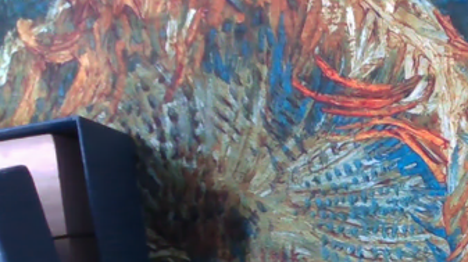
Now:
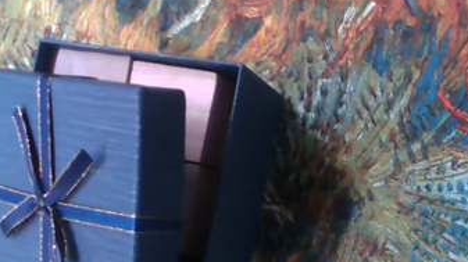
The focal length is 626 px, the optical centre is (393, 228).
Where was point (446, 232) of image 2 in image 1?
[349, 217]
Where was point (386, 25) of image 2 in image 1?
[215, 29]
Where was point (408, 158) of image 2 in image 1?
[287, 157]
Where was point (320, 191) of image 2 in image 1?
[207, 220]
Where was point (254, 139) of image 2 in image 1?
[118, 189]
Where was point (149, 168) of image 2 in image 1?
[17, 261]
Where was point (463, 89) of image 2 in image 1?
[316, 72]
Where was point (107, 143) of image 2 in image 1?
out of view
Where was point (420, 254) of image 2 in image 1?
[331, 247]
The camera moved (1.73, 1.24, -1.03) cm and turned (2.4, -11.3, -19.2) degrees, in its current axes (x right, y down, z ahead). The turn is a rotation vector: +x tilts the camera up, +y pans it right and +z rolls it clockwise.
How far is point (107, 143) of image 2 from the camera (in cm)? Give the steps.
In image 1: out of view, so can't triangulate
Depth by eye ≈ 35.2 cm
